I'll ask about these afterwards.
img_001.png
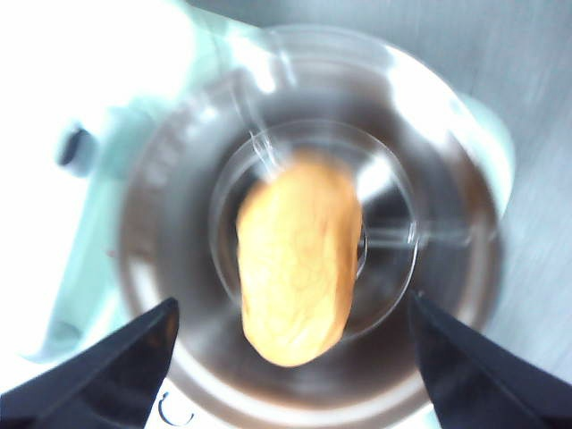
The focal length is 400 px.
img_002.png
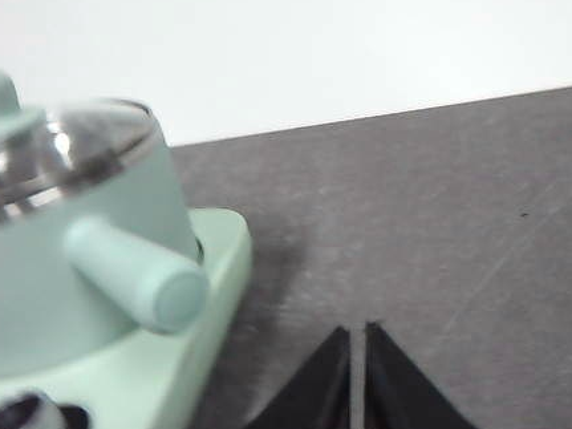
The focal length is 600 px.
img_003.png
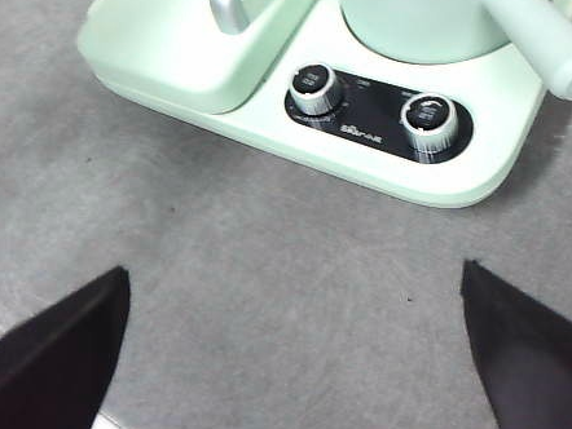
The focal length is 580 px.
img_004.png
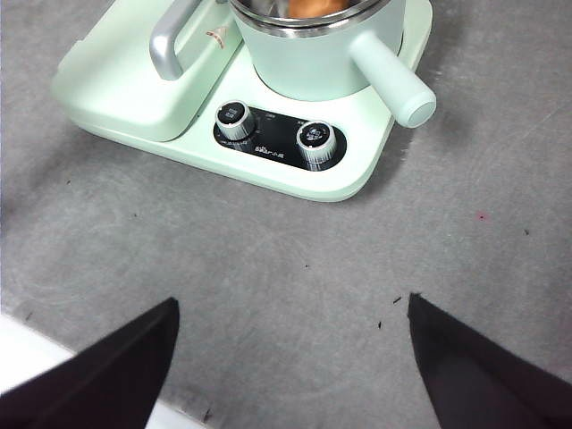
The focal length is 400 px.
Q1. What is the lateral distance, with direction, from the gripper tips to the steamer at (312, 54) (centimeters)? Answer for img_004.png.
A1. 1.6 cm right

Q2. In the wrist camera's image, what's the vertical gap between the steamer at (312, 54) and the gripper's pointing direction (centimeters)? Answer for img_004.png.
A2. 7.4 cm up

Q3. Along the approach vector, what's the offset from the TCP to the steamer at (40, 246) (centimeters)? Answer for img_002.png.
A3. 14.8 cm

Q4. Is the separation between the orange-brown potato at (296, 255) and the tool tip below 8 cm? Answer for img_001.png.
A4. yep

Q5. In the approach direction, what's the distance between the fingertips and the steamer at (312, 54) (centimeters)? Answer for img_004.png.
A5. 25.5 cm

